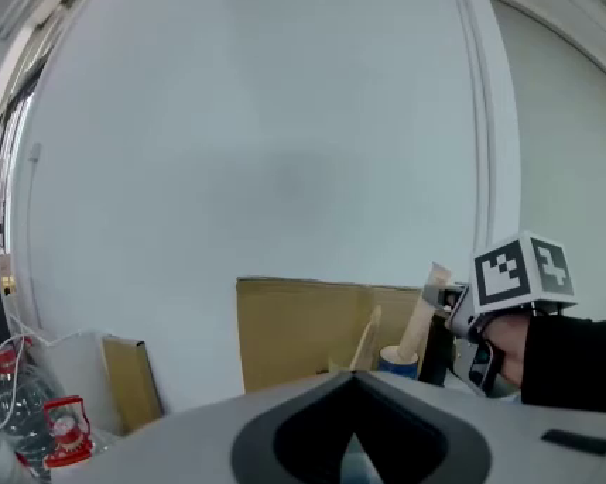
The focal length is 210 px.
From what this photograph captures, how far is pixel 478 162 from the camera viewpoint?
0.431 metres

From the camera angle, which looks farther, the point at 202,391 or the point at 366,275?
the point at 202,391

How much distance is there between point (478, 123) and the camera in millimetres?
428

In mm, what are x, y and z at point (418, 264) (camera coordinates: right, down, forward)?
(274, 50, 454)

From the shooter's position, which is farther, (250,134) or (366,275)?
(250,134)

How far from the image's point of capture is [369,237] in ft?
1.558

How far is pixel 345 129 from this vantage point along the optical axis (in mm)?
485

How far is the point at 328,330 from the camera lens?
0.460 m

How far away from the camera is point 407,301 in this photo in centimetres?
42.8

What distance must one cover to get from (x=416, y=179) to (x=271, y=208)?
35.0cm

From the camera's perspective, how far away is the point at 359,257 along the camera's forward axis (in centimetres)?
47.8

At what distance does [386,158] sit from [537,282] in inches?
16.95

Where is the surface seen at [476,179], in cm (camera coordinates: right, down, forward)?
(43.7, -17.8, 43.2)

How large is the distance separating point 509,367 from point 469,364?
0.047m

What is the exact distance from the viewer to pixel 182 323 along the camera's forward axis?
0.557 m

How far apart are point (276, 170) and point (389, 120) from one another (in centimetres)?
30.1

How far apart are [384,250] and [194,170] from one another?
525 millimetres

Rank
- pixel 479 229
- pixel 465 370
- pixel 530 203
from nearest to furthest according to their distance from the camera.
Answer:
pixel 465 370 < pixel 479 229 < pixel 530 203

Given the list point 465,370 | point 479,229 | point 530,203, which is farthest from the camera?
point 530,203

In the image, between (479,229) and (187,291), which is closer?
(479,229)

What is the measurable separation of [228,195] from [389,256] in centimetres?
41.6

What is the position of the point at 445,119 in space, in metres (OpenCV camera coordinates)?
(0.353, -0.339, 0.447)

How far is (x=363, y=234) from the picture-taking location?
1.565 feet
